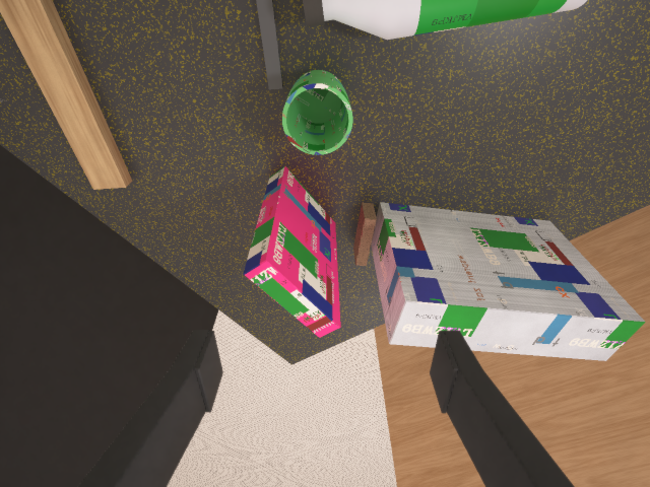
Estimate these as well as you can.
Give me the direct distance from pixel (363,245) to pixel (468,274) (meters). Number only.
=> 0.115
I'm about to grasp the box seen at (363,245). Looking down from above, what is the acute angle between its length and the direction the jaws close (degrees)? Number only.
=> 84
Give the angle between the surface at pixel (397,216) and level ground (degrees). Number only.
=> 90
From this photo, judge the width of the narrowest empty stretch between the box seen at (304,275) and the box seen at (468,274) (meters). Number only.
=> 0.045
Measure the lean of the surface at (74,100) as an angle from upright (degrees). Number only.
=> 90
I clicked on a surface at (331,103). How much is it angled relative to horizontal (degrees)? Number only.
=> 0
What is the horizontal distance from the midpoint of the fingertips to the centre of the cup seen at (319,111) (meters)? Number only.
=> 0.030
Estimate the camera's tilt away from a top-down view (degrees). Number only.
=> 37
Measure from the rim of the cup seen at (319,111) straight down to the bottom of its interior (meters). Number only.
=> 0.062
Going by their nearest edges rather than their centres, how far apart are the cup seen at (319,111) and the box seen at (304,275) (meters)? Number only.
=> 0.047
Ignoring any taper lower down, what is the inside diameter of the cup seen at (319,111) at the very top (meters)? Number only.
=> 0.048
